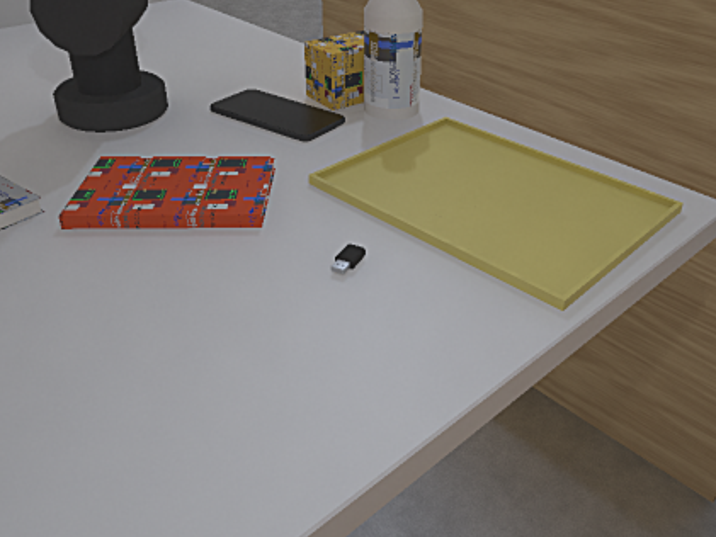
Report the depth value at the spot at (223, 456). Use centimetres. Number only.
44.4

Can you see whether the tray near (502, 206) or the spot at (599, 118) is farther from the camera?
spot at (599, 118)

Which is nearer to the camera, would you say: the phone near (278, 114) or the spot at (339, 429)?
spot at (339, 429)

